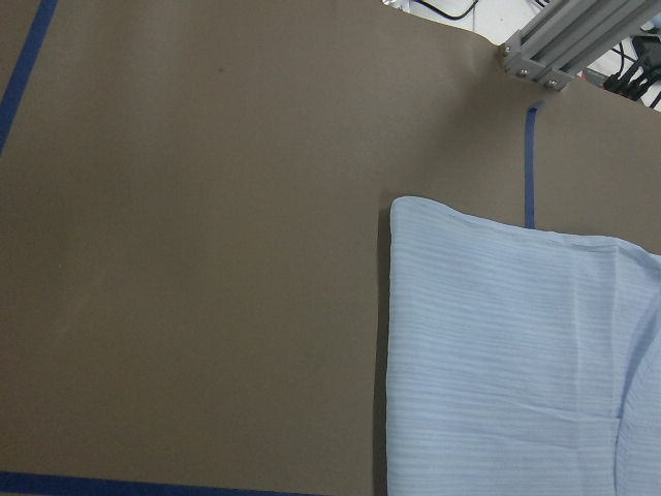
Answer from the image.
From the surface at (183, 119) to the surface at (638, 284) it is 42 centimeters.
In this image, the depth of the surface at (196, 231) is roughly 32 centimeters.
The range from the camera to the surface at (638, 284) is 44 centimeters.
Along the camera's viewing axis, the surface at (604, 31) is 39 centimeters out.
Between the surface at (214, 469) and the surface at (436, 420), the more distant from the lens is the surface at (436, 420).
